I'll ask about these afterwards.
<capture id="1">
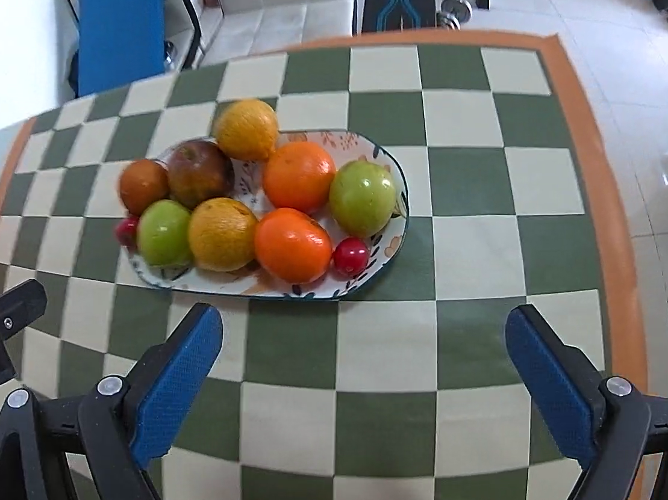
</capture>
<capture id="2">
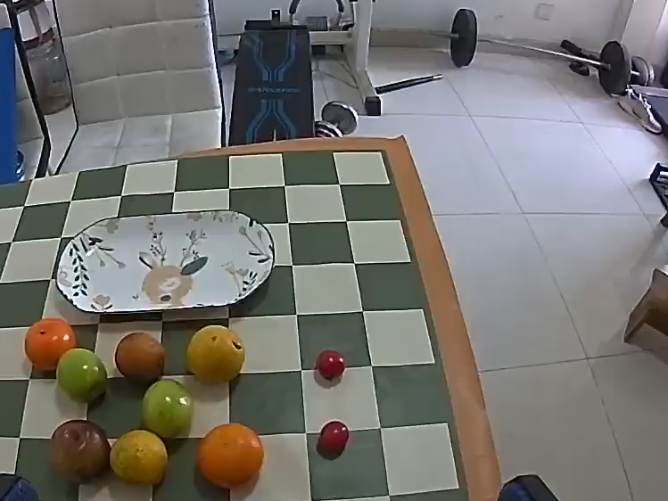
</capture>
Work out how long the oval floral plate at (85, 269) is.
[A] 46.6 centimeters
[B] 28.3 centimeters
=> [B]
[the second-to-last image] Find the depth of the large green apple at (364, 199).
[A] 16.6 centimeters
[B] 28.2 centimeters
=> [B]
